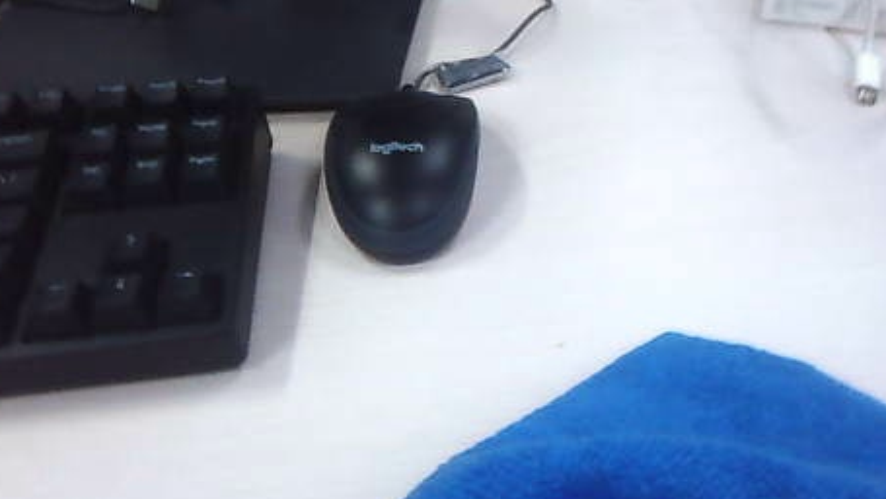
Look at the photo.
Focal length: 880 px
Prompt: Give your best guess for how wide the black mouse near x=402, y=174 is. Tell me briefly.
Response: Something like 5.9 centimetres.

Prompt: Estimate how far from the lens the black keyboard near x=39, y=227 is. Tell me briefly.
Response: It's about 30.6 centimetres away.

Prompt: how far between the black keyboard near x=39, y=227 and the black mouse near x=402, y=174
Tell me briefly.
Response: Roughly 12.6 centimetres.

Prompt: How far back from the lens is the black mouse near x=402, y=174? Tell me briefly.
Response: 32.4 centimetres from the camera.

